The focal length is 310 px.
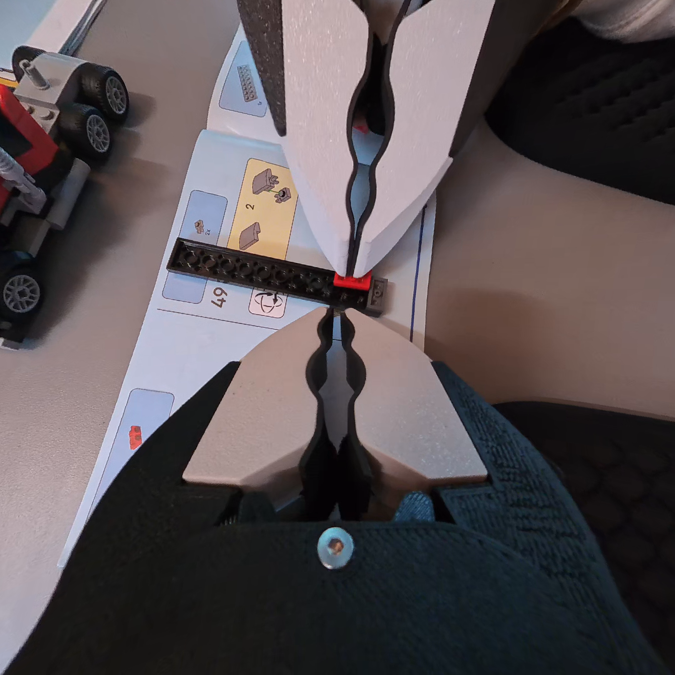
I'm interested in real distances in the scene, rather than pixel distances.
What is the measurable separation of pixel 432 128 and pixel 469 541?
0.116 metres

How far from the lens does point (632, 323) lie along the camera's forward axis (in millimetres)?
171

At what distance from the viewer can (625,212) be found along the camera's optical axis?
0.191 m

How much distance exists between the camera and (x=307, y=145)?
0.107m

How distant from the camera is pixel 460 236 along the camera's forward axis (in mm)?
169

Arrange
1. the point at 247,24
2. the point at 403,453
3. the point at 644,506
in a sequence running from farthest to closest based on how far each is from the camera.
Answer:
the point at 644,506 → the point at 247,24 → the point at 403,453

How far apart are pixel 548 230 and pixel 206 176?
19.1 cm

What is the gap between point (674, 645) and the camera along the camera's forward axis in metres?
0.112

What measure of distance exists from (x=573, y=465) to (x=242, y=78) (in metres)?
0.252

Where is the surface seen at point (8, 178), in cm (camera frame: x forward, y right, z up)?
(10.5, -11.1, 5.4)

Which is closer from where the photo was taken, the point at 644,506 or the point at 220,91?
the point at 644,506

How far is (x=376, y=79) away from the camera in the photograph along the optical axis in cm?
13.9

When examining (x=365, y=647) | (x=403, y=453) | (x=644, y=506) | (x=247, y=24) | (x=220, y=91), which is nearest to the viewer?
(x=365, y=647)

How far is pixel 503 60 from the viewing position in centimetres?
9.4

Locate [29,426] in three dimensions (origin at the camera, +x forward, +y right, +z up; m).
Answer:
(0.119, -0.117, -0.034)

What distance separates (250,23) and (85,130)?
9.4 cm

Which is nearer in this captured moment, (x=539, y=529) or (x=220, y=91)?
(x=539, y=529)

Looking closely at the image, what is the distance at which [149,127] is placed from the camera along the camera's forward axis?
0.159m

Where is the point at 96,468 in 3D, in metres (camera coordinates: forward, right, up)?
(0.118, -0.091, -0.050)

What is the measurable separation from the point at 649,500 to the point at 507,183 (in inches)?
6.69

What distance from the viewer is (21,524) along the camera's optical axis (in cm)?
11.1

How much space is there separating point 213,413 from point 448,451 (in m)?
0.057
